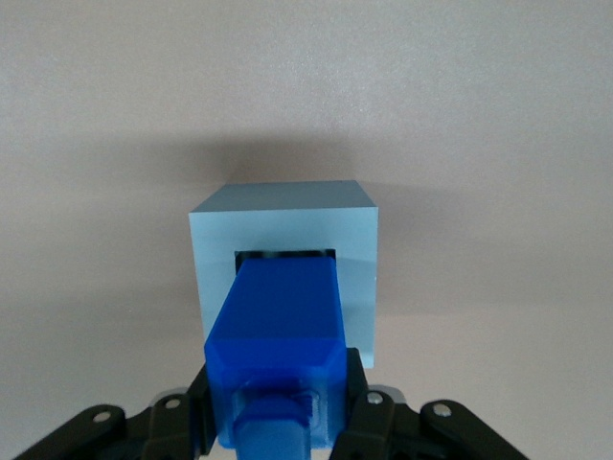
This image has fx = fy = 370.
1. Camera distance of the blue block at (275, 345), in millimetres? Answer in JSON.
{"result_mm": 120}
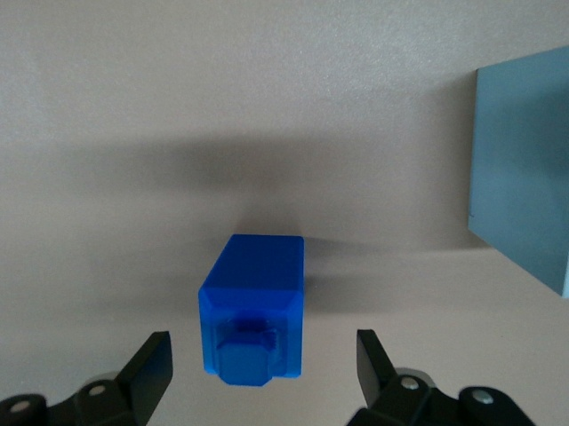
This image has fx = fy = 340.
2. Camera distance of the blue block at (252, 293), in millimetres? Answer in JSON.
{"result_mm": 149}
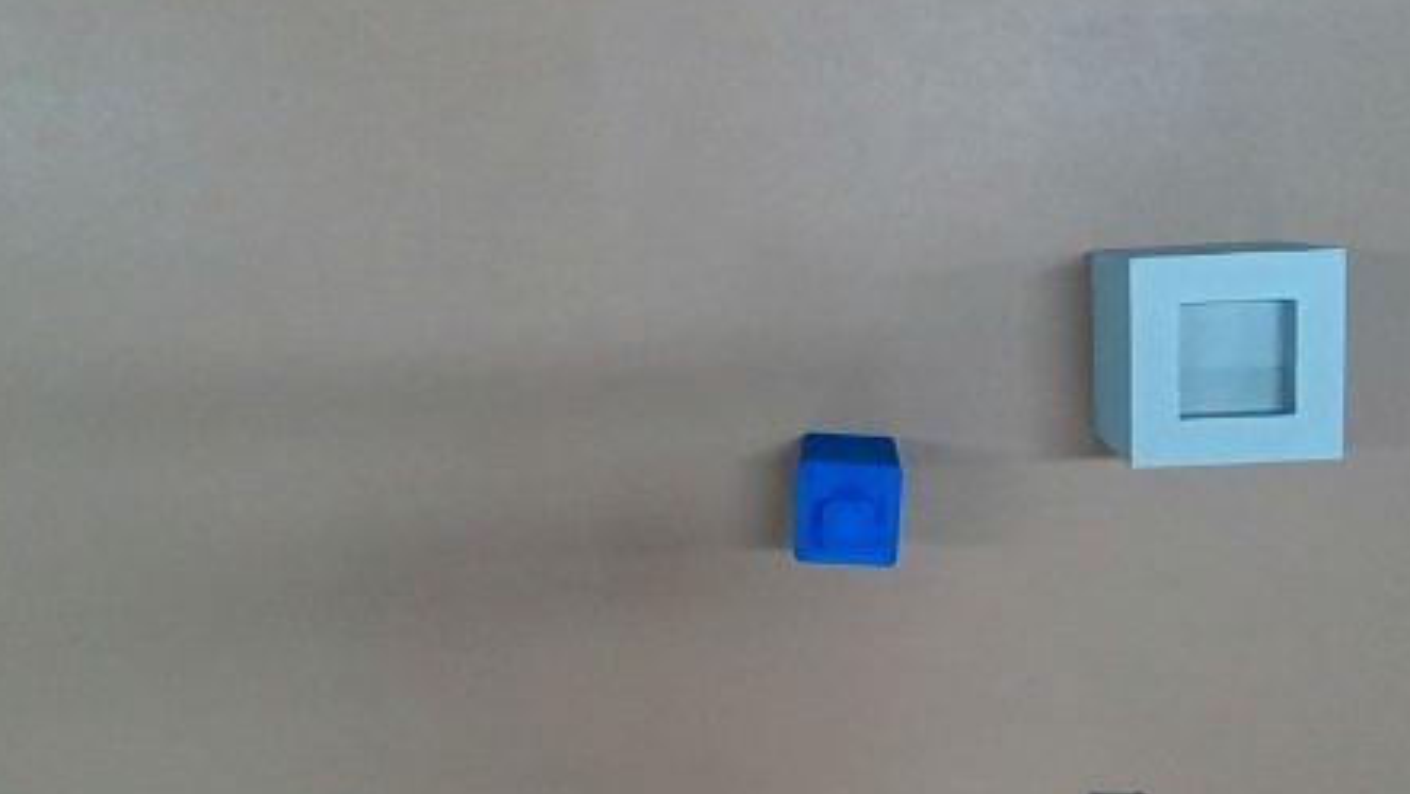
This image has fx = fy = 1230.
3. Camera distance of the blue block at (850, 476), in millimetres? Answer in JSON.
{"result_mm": 540}
